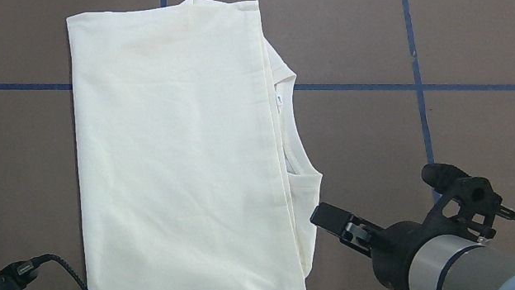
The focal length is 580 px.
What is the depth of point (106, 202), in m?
0.818
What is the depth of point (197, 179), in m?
0.839
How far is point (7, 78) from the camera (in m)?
0.899
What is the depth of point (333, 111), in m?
0.889
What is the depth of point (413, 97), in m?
0.897
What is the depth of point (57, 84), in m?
0.899
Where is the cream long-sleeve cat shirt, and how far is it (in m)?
(199, 202), 0.823 m
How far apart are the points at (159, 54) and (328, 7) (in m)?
0.293
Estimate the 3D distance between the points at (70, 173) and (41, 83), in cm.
15.6
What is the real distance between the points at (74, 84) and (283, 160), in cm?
33.6
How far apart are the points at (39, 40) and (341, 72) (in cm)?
48.4
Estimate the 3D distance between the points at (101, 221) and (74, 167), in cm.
9.5
